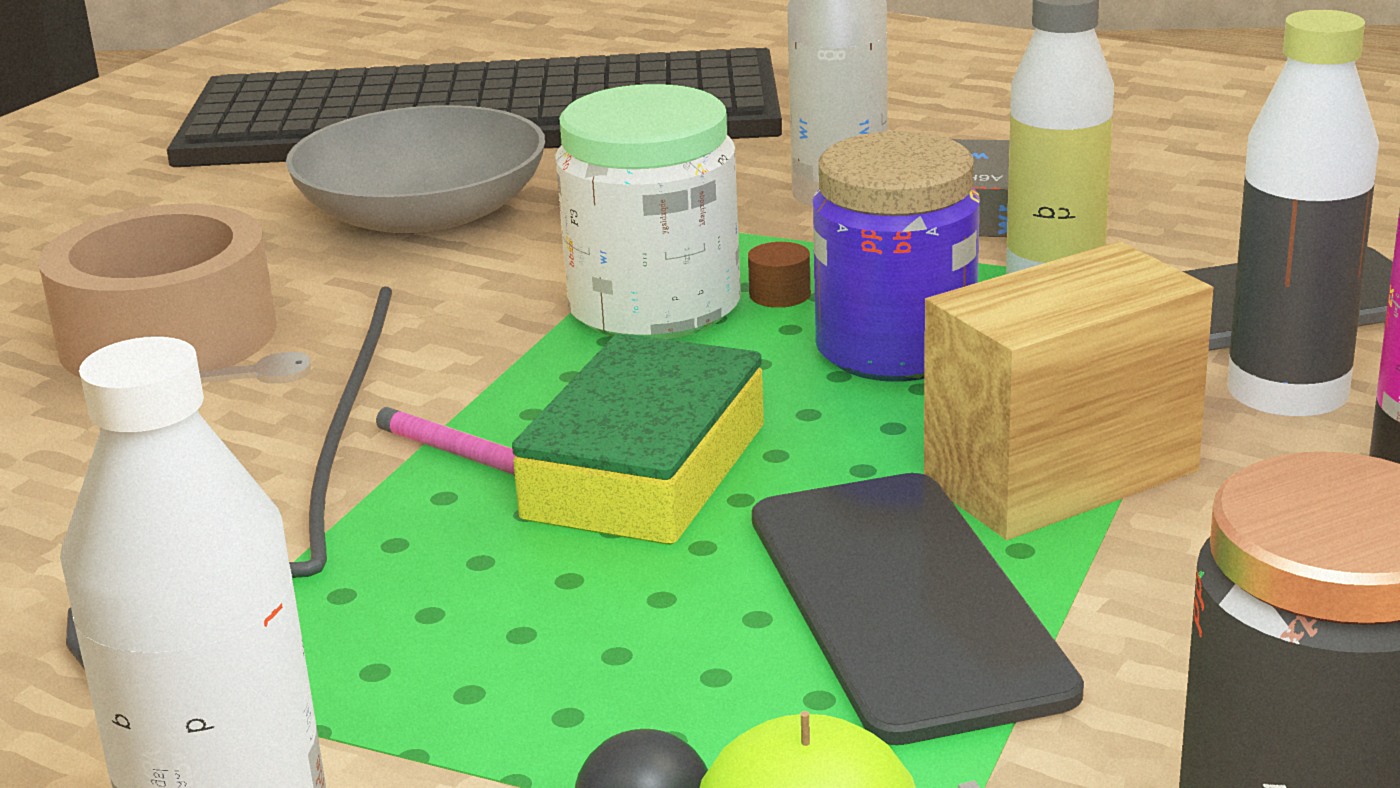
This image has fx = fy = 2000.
Operator: What's the camera's distance to the spot at 449,200, in m?
Robot: The distance between the lens and the spot at 449,200 is 1.023 meters.
Operator: What's the camera's distance to the jar at 889,246, in m?
Robot: The distance between the lens and the jar at 889,246 is 0.850 meters.
Operator: What's the camera's distance to the bottle at 1059,138, in m?
Robot: The distance between the lens and the bottle at 1059,138 is 0.925 meters.
Operator: What's the camera's distance to the sponge at 639,438, in m?
Robot: The distance between the lens and the sponge at 639,438 is 0.776 meters.
